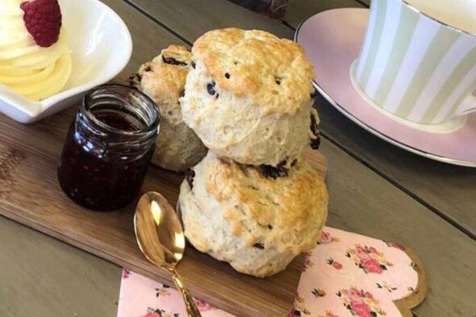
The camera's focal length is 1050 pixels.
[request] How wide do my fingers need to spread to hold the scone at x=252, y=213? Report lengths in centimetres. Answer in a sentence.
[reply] From the image, the width of the scone at x=252, y=213 is estimated at 6.6 cm.
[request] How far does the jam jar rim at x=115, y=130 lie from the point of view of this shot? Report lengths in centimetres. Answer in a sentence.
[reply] In this image, the depth of the jam jar rim at x=115, y=130 is roughly 47.3 cm.
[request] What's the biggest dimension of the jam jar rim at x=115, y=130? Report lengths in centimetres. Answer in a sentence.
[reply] The true length of the jam jar rim at x=115, y=130, not its pixel size, is 3.6 cm.
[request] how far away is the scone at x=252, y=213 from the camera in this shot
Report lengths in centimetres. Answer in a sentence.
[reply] From the viewpoint of this photo, the scone at x=252, y=213 is 46.7 cm away.
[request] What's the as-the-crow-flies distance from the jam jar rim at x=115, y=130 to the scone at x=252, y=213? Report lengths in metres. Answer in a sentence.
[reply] The jam jar rim at x=115, y=130 and the scone at x=252, y=213 are 0.072 m apart.
